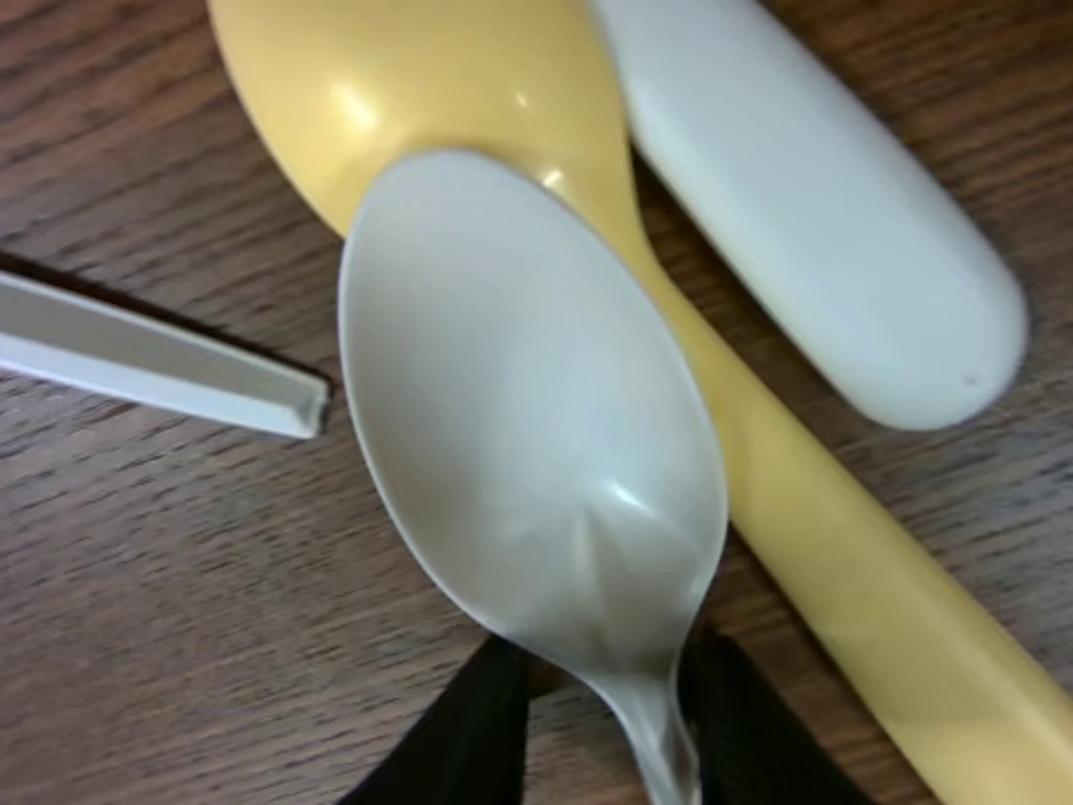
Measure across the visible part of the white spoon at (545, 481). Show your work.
Actual size ≈ 3.8 cm
Opposite edges: (411, 549), (701, 404)
Apparent size = √((701 − 411)² + (549 − 404)²) = 324 px
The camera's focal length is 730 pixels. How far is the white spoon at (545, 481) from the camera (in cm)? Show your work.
Depth = focal length × actual size ÷ apparent size = 730 × 3.8 ÷ 324 = 8.6 cm
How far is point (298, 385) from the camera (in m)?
0.088
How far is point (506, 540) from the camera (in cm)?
8.5
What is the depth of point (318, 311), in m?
0.086
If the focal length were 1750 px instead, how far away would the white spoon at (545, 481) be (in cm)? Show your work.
Depth = focal length × actual size ÷ apparent size = 1750 × 3.8 ÷ 324 = 20.5 cm
